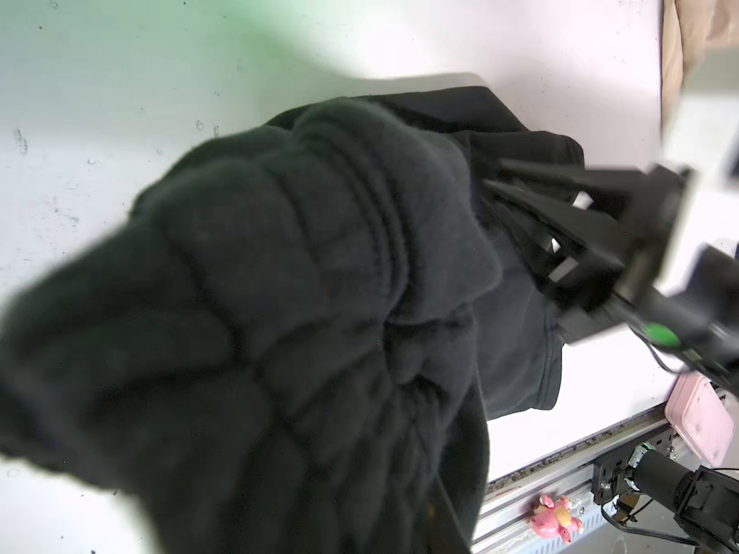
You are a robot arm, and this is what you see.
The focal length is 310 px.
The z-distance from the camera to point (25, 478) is 205 mm.
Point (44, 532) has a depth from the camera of 215 mm.
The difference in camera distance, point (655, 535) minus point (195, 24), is 298 mm.
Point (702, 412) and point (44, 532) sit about 823 mm from each other.
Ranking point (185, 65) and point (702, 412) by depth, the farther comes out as point (702, 412).
